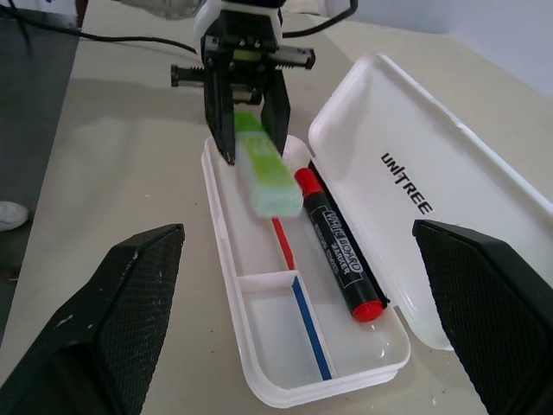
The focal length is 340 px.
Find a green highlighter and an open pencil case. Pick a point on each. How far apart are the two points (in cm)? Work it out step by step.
Green highlighter: at (263, 169), depth ≈ 19.0 cm
Open pencil case: at (258, 294), depth ≈ 20.1 cm
Difference across the image ≈ 7.3 cm
Depth difference = 20.1 - 19.0 = 1.1 cm
Straight-line distance = sqrt(difference across the image^2 + depth difference^2) = sqrt(7.3^2 + 1.1^2) = 7.4 cm
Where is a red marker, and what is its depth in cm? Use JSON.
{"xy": [338, 269], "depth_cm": 21.3}
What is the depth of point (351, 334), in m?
0.193
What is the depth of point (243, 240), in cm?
22.7
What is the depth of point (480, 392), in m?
0.071
